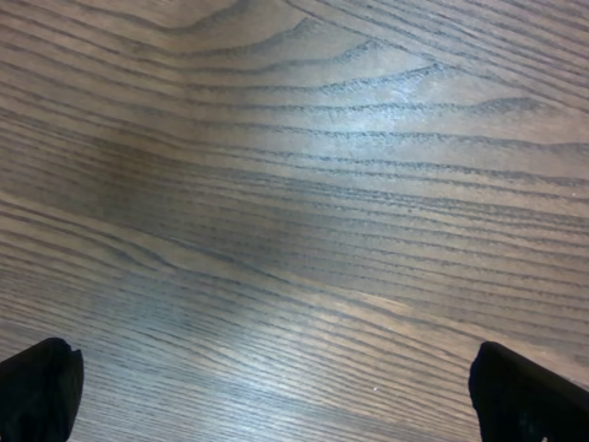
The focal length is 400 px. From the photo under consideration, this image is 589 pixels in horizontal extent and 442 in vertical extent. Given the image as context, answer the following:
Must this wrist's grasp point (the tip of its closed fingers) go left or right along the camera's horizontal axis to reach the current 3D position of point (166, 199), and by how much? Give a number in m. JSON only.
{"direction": "left", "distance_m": 0.056}

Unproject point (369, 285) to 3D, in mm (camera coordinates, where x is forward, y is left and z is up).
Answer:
(215, -40, -34)

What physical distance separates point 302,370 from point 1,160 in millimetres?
190

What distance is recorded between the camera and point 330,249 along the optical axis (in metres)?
0.21

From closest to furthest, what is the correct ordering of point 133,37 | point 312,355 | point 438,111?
point 133,37, point 438,111, point 312,355

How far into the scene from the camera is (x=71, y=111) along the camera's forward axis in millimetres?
181

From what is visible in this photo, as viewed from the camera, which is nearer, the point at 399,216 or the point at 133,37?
the point at 133,37

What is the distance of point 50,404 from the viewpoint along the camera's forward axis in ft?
0.27

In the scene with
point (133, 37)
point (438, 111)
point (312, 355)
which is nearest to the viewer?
point (133, 37)

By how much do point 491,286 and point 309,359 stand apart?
0.347 feet

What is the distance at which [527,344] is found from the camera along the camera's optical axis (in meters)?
0.23

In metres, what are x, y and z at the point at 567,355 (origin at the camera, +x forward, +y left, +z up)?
(0.235, -0.155, -0.076)

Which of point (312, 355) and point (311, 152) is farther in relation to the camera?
point (312, 355)

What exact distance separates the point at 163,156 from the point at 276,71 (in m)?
0.07

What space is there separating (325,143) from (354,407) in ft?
0.50

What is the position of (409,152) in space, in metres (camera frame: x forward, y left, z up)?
(0.200, -0.056, 0.033)

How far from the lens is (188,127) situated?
0.19 m

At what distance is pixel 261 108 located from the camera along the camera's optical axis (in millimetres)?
189

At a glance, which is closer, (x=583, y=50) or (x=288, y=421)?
(x=583, y=50)

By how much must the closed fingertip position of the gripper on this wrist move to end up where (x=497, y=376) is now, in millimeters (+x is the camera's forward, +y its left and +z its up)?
(-7, -51, 1)

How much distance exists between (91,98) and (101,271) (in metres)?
0.09

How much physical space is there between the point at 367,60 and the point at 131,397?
8.58 inches

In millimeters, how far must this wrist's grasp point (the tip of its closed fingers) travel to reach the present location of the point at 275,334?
126

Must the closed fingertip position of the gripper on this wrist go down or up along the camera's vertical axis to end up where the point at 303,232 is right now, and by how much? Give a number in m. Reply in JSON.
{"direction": "up", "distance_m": 0.028}

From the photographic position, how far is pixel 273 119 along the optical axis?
19.0 cm

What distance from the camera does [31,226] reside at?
0.19 meters

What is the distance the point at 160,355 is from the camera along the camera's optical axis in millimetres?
215
